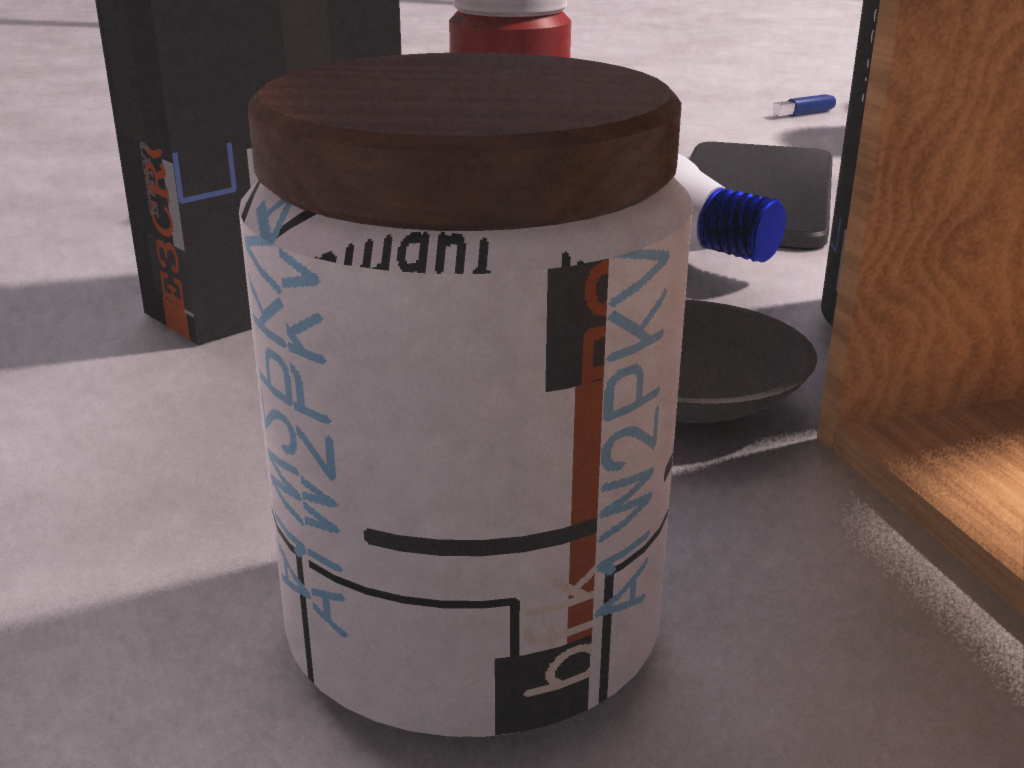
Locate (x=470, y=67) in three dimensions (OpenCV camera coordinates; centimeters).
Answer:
(-0.8, -6.2, 21.3)

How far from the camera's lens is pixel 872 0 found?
344mm

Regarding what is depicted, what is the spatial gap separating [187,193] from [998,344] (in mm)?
260

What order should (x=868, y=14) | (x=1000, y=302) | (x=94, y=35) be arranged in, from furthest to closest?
(x=94, y=35) > (x=868, y=14) > (x=1000, y=302)

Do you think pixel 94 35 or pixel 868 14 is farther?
pixel 94 35

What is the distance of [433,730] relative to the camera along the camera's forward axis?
8.24 inches

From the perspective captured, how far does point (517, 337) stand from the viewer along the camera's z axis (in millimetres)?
173

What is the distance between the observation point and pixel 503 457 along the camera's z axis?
0.183 m

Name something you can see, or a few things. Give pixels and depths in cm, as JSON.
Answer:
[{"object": "jar", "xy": [468, 377], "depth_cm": 17.5}]

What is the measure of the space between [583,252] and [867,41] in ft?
0.729

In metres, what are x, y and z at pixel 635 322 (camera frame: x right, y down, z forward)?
(0.021, -0.010, 0.184)

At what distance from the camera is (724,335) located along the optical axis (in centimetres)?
37.2

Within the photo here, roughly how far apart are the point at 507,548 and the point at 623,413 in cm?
3.1

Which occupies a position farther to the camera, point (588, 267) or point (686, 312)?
point (686, 312)

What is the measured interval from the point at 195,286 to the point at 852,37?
2.673ft

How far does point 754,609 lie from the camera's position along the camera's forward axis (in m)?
0.254

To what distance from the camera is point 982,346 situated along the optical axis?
321 millimetres

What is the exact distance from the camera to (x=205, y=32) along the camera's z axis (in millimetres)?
349
